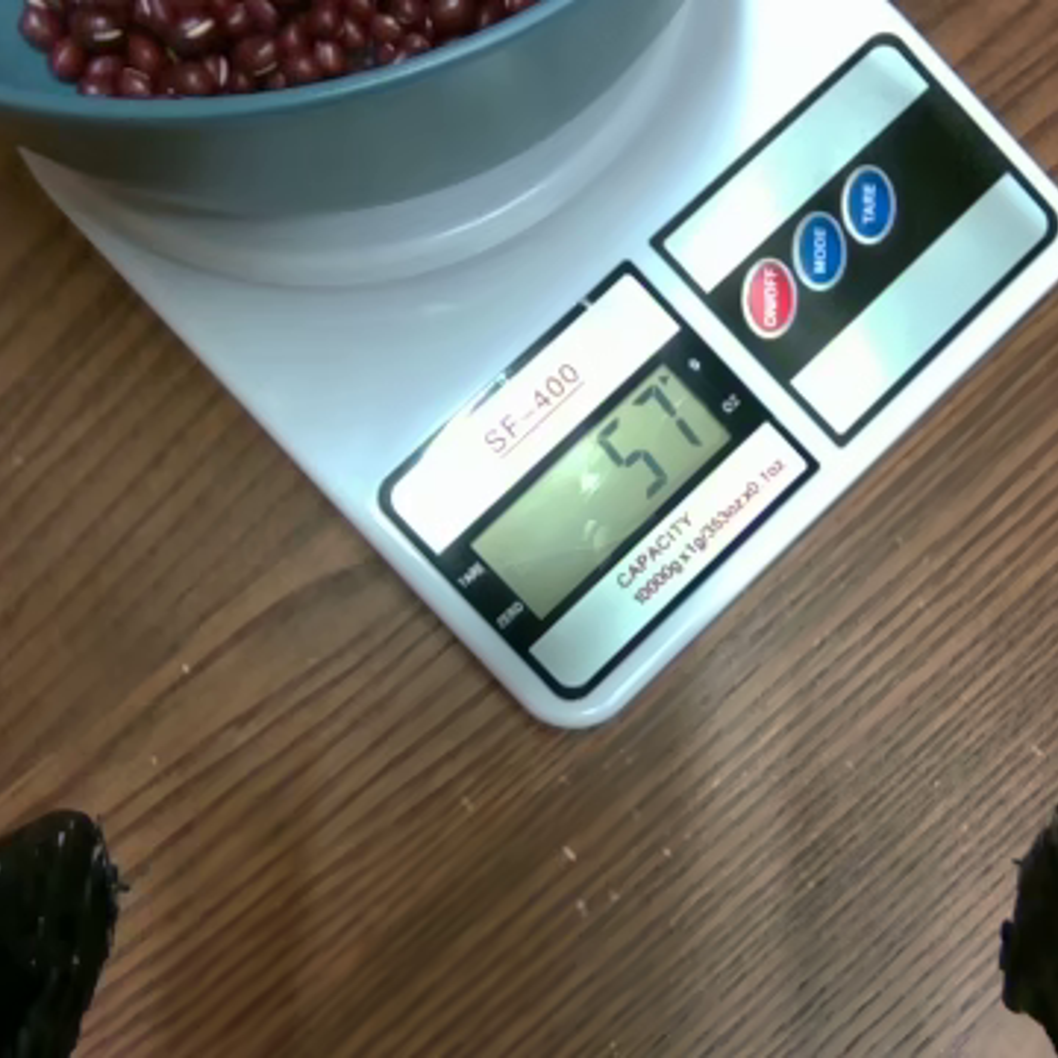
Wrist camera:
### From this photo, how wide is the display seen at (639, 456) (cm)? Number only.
2.0

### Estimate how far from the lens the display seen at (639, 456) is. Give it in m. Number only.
0.183

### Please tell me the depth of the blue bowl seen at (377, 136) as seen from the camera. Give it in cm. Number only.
12.1

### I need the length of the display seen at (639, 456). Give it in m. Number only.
0.050

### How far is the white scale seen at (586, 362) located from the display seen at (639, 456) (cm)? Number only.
2.1

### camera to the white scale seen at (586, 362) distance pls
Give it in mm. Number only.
183

